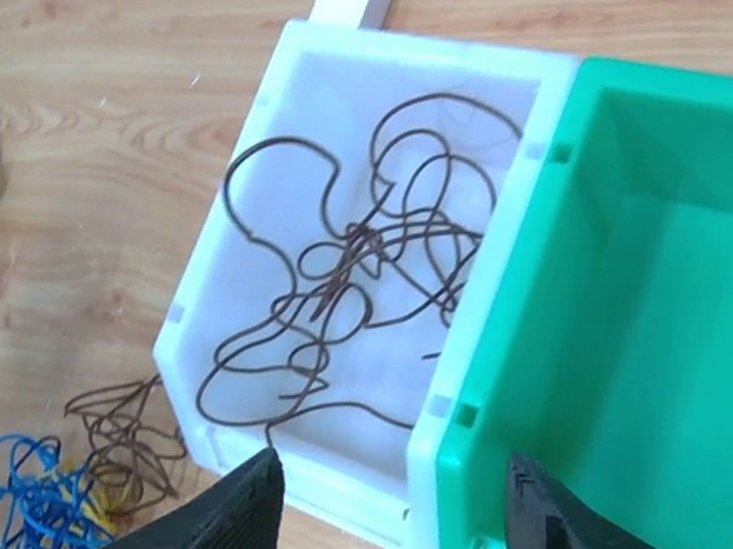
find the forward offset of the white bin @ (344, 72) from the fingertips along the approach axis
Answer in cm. 18.9 centimeters
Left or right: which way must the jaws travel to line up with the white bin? left
